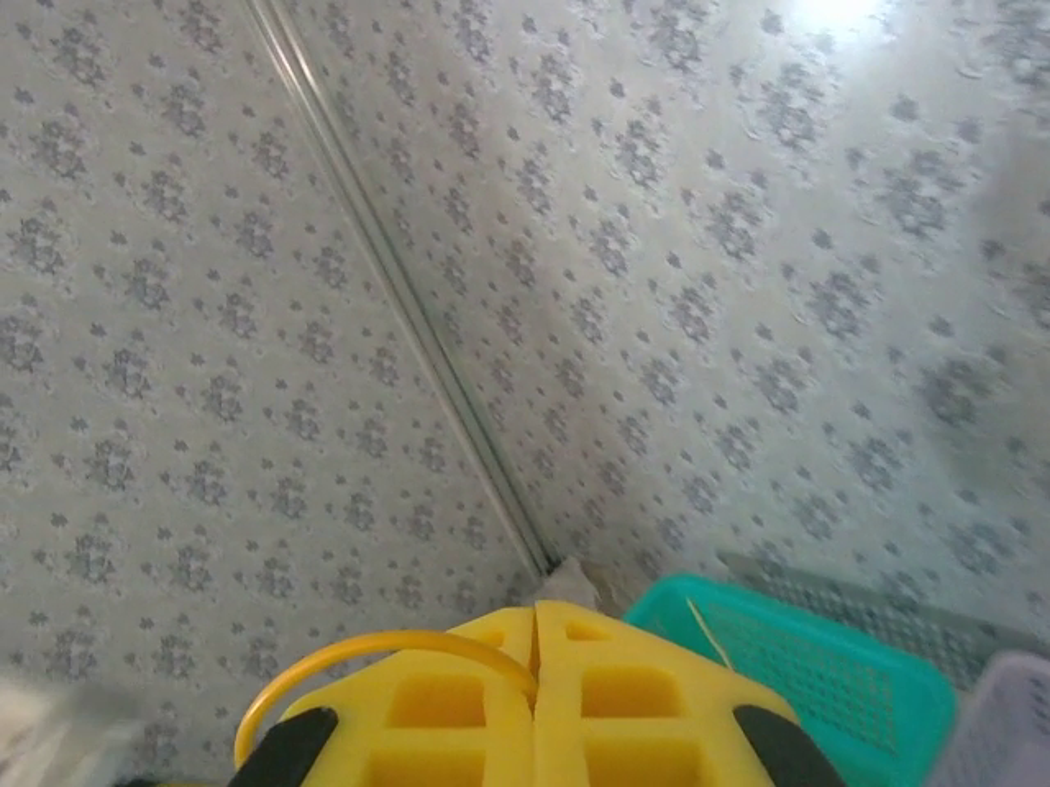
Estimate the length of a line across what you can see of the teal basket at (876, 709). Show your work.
Real size ≈ 23.9 cm
Edges: (688, 575), (934, 758)
Size in pixels = √((934 − 688)² + (758 − 575)²) = 307 px
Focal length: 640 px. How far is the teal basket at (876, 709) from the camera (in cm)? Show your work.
Distance = focal length × real size / size in pixels = 640 × 23.9 / 307 = 49.8 cm
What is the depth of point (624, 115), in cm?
45.2
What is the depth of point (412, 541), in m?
0.800
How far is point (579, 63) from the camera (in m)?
0.454
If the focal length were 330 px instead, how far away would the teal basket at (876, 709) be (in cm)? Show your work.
Distance = focal length × real size / size in pixels = 330 × 23.9 / 307 = 25.7 cm
